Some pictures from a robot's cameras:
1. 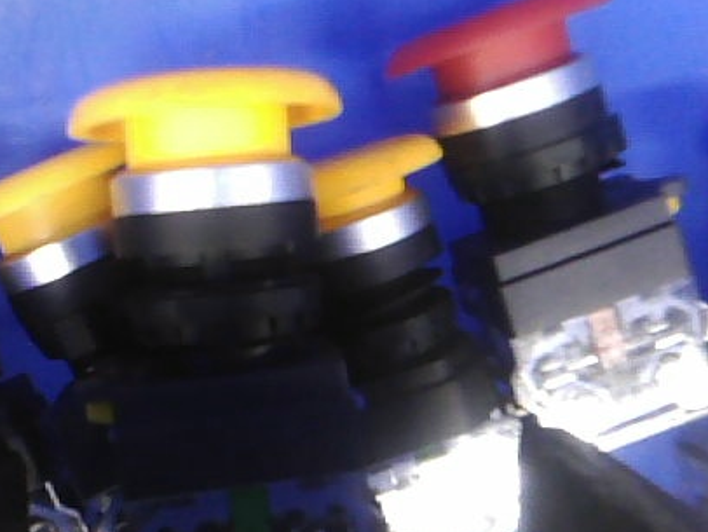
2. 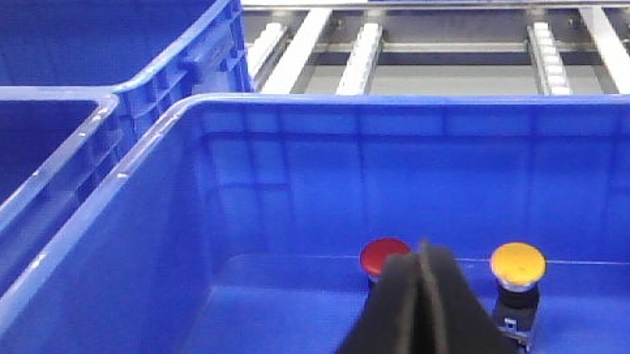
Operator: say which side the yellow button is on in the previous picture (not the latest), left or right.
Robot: left
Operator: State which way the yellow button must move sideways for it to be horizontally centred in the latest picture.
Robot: left
